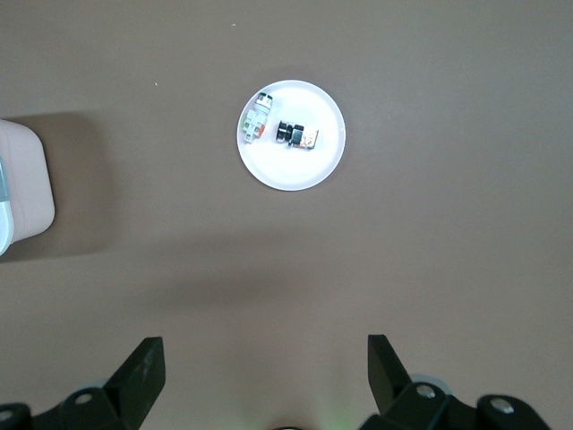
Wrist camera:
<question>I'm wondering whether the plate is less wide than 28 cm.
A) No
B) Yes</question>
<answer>B)</answer>
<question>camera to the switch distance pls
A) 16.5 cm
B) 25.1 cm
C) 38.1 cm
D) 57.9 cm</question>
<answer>D)</answer>
